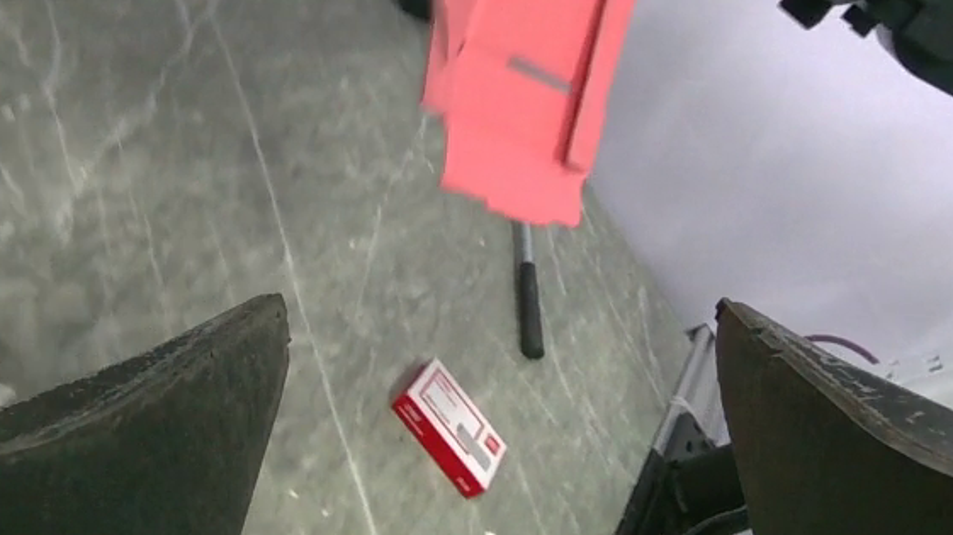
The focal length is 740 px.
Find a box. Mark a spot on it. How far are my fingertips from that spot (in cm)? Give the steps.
Where the fingertips would meet: at (499, 311), depth: about 14.9 cm
Box: at (439, 415), depth: about 39.2 cm
Ahead = object depth - fingertip depth = 39.2 - 14.9 = 24.3 cm
Right of the fingertips: about -4.2 cm
Down from the fingertips: about 8.4 cm
Total distance = sqrt(ahead^2 + right^2 + down^2) = sqrt(24.3^2 + (-4.2)^2 + 8.4^2) = 26.1 cm
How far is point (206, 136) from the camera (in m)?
0.382
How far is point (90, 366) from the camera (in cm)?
27.6
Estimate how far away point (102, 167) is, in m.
0.323
